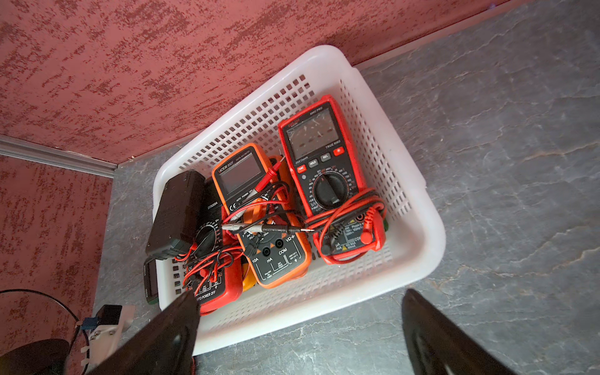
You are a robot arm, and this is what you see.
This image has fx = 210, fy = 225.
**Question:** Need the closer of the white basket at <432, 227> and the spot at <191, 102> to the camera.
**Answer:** white basket at <432, 227>

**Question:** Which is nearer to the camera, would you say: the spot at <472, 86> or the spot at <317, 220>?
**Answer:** spot at <317, 220>

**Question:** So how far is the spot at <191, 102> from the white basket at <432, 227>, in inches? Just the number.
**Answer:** 18.1

